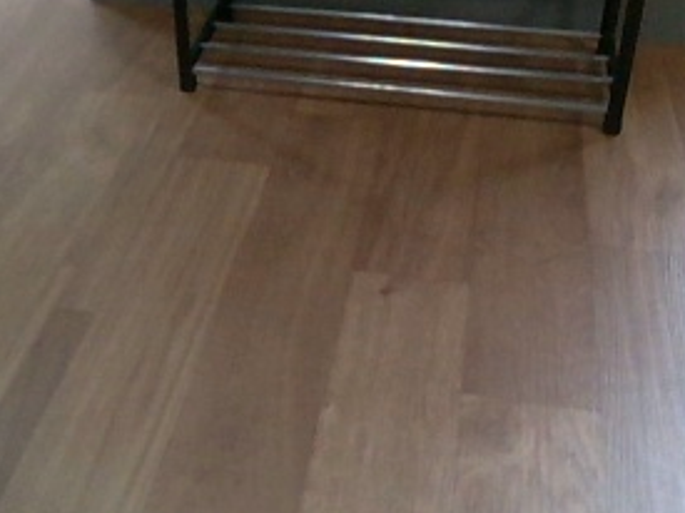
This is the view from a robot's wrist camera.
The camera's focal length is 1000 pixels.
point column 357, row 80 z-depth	45.4 inches
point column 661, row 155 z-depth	41.5 inches
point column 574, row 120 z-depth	43.5 inches
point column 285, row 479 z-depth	28.9 inches
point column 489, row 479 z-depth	29.0 inches
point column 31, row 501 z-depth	28.1 inches
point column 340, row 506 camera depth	28.3 inches
